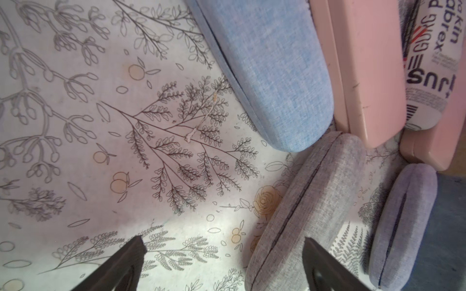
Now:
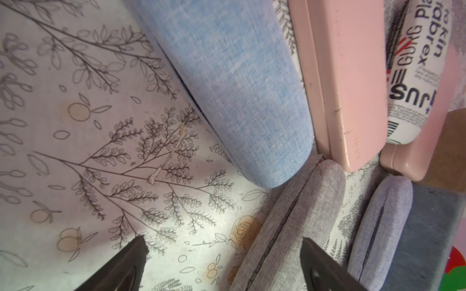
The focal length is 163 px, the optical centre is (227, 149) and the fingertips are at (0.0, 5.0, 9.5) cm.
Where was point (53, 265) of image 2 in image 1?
[106, 203]
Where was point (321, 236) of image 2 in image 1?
[343, 202]
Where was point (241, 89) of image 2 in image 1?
[271, 52]
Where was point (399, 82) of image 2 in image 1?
[416, 67]
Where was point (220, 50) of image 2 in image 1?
[255, 17]
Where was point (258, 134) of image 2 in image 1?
[285, 93]
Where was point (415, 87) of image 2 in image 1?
[432, 71]
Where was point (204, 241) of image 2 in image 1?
[230, 204]
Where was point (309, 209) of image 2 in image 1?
[331, 173]
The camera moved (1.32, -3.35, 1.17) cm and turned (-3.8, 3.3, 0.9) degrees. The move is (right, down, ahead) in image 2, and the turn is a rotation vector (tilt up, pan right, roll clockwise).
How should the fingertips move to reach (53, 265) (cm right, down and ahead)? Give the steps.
In image 1: (106, 203)
Lens distortion: small
With the camera's turn undone = (106, 203) rotated by (3.8, -3.3, -0.9) degrees = (94, 195)
Parallax in y = 195 - 265 = -70 px
Pixels from centre = 195 - 149 = 46 px
Depth = (focal length * move down - pixels from centre * move ahead) / parallax = (163 * (-3.35) - 46 * 1.17) / (-70) = (-546.05 - 53.82) / (-70) = -599.87 / (-70) = 8.6 cm
Right of the camera ~ -9.2 cm
Down from the camera ~ 5.7 cm
From the fingertips = (right, down, depth) - fingertips = (-9.2, 5.7, 8.6) - (0.0, 5.0, 9.5) = (-9.2, 0.7, -0.9) cm
Would closing now pinch that exact spot? no
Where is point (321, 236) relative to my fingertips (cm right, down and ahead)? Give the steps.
In image 1: (343, 202)
Lens distortion: small
With the camera's turn undone = (343, 202) rotated by (3.8, -3.3, -0.9) degrees = (328, 187)
Parallax in y = 187 - 236 = -49 px
Pixels from centre = 187 - 149 = 38 px
Depth = (focal length * move down - pixels from centre * move ahead) / parallax = (163 * (-3.35) - 38 * 1.17) / (-49) = (-546.05 - 44.46) / (-49) = -590.51 / (-49) = 12.1 cm
Right of the camera ~ 7.1 cm
Down from the camera ~ 5.9 cm
From the fingertips = (right, down, depth) - fingertips = (7.1, 5.9, 12.1) - (0.0, 5.0, 9.5) = (7.1, 0.9, 2.6) cm
Would closing now pinch that exact spot? no
